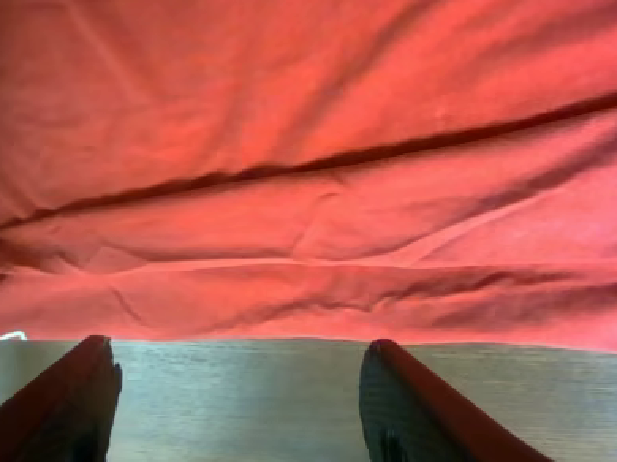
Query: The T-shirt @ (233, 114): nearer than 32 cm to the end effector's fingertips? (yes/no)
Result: Yes
